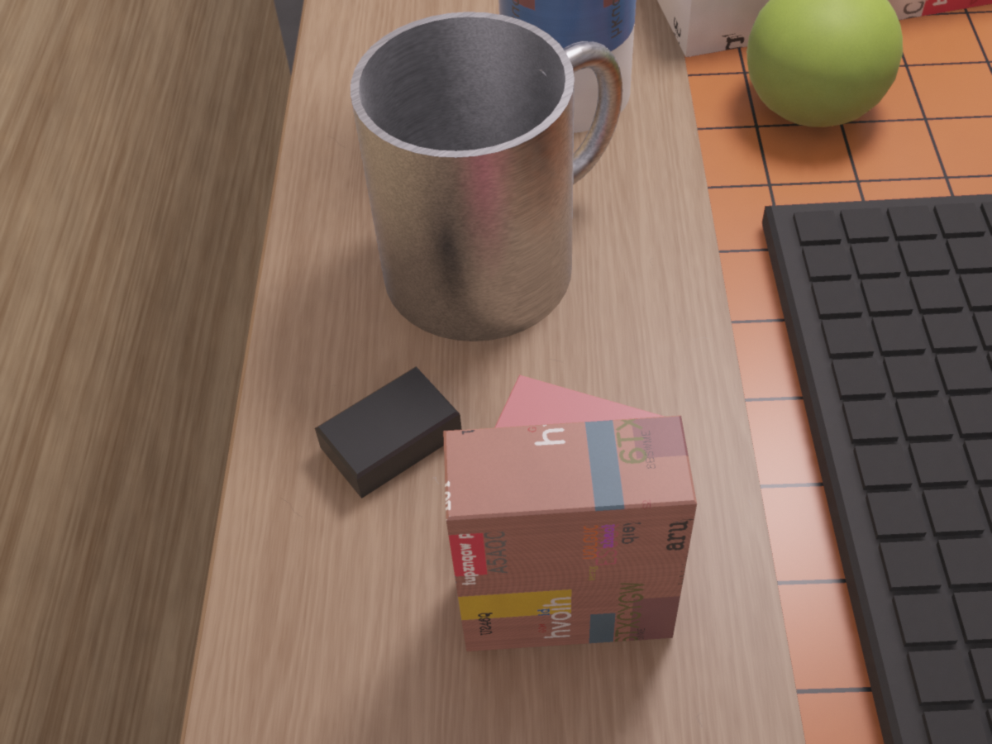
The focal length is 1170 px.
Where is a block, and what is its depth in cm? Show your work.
Position in the image: (388, 431)
Edges: (334, 465), (442, 396)
Size in the image = √((442 - 334)² + (465 - 396)²) = 128 px
Physical size ≈ 4.6 cm
Distance = focal length · physical size / size in the image = 1170 · 4.6 / 128 = 42.0 cm
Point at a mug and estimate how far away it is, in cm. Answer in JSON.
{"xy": [484, 206], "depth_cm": 40.6}
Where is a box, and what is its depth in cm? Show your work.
Position in the image: (569, 531)
Edges: (450, 541), (693, 525)
Size in the image = √((693 - 450)² + (541 - 525)²) = 244 px
Physical size ≈ 6.8 cm
Distance = focal length · physical size / size in the image = 1170 · 6.8 / 244 = 32.6 cm
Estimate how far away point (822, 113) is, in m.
0.502
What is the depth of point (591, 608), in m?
0.364
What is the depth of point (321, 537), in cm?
41.3
